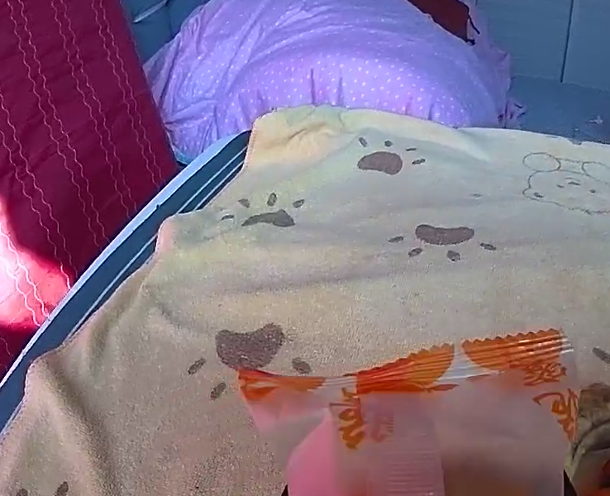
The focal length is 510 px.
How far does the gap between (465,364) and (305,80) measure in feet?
3.35

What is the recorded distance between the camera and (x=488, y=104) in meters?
1.23

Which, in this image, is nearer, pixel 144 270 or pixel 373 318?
pixel 373 318

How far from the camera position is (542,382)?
10.0 centimetres

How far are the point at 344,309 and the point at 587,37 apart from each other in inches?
145.75

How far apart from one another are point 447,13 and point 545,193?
1.58 m

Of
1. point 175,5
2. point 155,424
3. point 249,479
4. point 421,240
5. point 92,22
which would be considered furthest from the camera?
point 175,5

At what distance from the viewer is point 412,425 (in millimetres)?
89

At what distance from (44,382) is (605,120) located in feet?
6.76

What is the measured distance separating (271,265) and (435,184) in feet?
0.56

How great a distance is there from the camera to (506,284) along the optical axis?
300mm

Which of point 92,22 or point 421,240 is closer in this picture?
point 421,240

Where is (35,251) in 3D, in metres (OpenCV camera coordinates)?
(-0.477, -0.014, 0.809)

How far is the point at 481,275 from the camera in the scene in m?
0.31

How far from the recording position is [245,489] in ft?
0.70

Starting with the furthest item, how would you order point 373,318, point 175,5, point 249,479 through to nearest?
1. point 175,5
2. point 373,318
3. point 249,479

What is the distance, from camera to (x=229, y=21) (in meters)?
1.33

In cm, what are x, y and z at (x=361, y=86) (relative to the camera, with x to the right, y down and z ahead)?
(10.2, -33.4, 101.1)

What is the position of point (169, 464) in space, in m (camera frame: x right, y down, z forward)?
(-0.071, 0.101, 0.229)

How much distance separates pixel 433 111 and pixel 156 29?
860mm

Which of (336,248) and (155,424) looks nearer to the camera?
(155,424)

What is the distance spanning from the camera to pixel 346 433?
0.297 ft

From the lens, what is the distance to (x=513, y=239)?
13.60 inches
